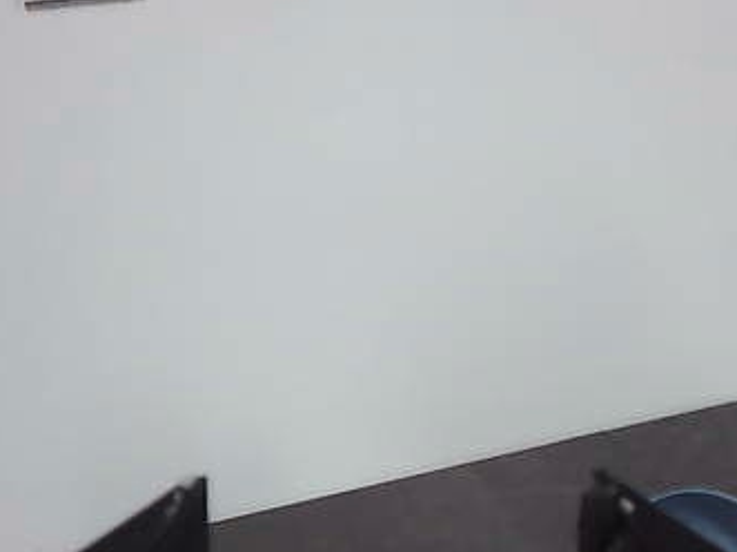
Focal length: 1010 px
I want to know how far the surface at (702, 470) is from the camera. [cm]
92.4cm
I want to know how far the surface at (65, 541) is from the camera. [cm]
89.8cm
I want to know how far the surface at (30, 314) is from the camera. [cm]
83.0cm
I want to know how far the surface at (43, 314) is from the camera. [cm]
83.3cm
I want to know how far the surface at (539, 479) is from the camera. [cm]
94.8cm
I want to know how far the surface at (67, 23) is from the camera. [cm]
77.3cm
